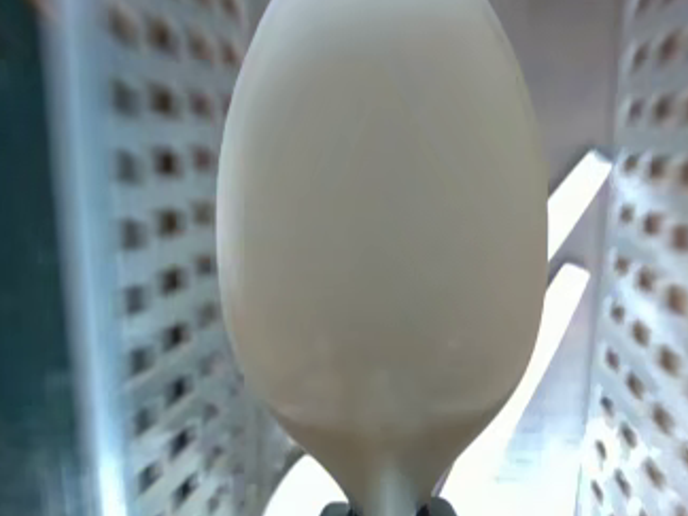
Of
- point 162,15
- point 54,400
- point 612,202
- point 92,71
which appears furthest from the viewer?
point 54,400

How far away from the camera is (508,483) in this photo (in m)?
0.22

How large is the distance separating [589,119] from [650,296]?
0.06m

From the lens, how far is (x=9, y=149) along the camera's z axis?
0.22 meters

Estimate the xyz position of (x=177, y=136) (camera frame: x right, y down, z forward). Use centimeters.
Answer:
(-3.9, -2.8, 16.5)

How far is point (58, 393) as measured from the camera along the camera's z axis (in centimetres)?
23.1

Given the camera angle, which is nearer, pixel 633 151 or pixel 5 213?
pixel 633 151

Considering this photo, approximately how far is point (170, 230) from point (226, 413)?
6.4 cm

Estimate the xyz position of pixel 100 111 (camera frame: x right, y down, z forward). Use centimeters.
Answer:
(-4.5, -2.7, 13.2)

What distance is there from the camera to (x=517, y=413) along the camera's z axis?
0.710ft

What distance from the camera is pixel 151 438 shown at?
6.09 inches

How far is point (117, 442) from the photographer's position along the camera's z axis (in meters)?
0.14

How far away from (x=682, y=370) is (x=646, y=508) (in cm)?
4.8

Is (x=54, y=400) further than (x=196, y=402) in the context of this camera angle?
Yes

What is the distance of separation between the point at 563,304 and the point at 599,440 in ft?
0.15

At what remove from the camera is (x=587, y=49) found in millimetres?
195

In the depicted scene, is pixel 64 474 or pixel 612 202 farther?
pixel 64 474

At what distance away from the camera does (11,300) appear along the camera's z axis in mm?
226

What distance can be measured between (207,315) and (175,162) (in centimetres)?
4.3

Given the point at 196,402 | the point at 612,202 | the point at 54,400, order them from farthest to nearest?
the point at 54,400 → the point at 612,202 → the point at 196,402

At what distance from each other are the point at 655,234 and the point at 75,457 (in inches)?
7.94

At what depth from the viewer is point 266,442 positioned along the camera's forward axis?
223mm

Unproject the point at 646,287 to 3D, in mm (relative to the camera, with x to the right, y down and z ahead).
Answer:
(91, 9, 203)
